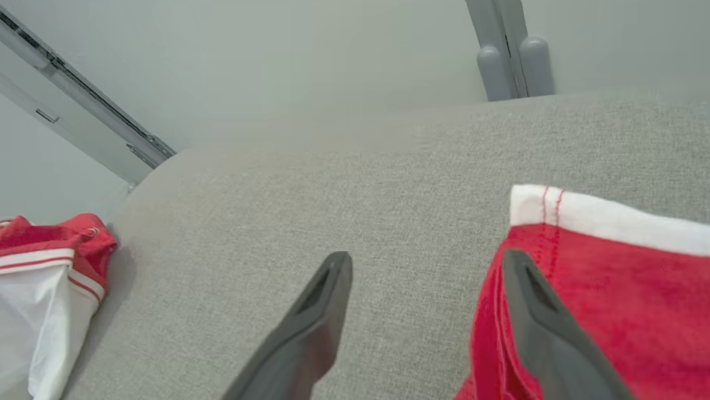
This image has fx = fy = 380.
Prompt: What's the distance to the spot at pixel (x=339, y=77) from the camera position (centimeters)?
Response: 75.0 cm

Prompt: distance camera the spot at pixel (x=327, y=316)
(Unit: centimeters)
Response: 8.5 cm

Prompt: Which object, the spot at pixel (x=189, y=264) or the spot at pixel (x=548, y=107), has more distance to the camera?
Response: The spot at pixel (x=189, y=264)

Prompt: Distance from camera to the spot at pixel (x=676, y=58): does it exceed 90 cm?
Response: No

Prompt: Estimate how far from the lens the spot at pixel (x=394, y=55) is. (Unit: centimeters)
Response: 65.8 cm

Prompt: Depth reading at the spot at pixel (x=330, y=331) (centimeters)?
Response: 8.6 cm

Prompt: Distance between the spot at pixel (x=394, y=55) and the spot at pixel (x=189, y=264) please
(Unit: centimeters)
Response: 47.5 cm

